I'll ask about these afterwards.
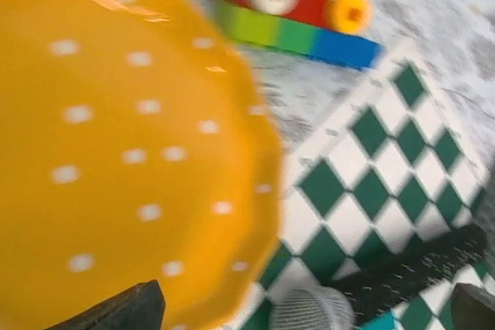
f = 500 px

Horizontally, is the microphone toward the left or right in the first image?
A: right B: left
A

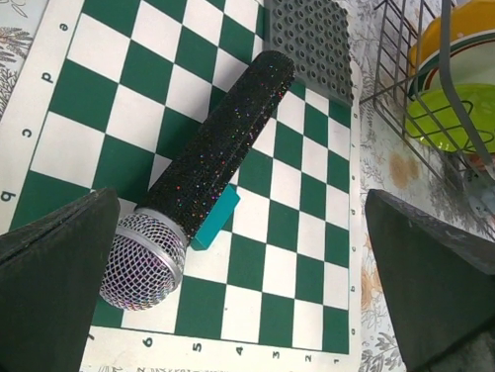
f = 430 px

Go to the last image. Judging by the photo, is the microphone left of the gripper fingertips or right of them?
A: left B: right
A

